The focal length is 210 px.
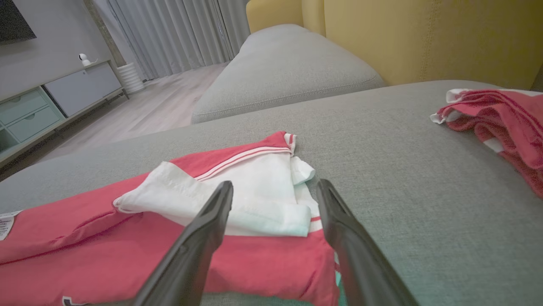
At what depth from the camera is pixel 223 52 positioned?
10.596ft

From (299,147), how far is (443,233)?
151mm

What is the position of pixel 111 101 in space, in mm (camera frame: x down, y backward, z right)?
(-922, -2743, -2150)

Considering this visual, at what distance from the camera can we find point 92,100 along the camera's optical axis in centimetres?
212.4

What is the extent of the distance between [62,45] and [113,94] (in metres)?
0.708

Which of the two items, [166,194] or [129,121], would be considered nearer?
[166,194]

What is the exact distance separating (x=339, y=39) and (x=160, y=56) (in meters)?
3.315

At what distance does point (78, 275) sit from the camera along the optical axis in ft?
0.522

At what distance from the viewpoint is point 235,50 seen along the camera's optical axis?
3.208 m

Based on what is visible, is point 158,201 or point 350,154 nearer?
point 158,201

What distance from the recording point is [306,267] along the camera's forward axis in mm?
128

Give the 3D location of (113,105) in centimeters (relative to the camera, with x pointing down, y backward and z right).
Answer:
(-80.6, -255.8, -198.1)

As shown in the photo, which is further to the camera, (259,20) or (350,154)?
(259,20)

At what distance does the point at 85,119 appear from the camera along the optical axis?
7.654ft

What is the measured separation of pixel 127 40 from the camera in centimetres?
315.1

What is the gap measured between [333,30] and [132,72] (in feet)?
9.187

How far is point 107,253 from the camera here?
170 millimetres

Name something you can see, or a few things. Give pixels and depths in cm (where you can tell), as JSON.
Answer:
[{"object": "garment", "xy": [149, 251], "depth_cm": 16.5}, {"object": "white sleeve", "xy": [237, 196]}]
